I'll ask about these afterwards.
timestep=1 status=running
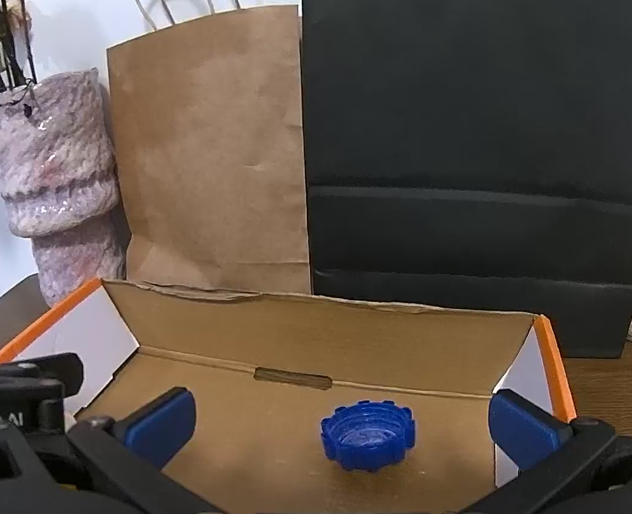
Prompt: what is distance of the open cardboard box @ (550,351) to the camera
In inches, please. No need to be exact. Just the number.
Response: 8

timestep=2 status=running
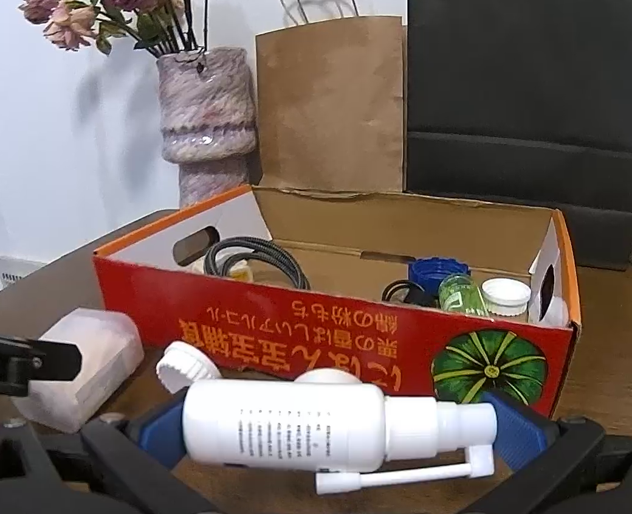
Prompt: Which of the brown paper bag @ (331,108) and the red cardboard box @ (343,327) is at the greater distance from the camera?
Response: brown paper bag

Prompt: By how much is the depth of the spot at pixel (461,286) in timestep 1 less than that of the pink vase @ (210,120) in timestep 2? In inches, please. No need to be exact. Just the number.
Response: 9

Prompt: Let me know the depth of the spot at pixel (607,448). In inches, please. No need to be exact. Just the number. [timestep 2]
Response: 3

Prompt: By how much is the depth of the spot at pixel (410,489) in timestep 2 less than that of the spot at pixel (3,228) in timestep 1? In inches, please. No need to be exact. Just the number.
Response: 15

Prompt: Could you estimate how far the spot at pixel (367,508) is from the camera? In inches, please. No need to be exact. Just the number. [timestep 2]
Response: 7

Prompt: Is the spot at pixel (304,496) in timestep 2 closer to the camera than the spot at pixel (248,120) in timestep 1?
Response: Yes.

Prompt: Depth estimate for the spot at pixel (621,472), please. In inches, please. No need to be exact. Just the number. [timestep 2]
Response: 3

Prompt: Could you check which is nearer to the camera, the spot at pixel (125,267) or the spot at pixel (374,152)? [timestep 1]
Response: spot at pixel (374,152)

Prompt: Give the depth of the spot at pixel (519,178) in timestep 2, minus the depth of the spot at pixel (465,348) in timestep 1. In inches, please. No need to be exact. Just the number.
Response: 6

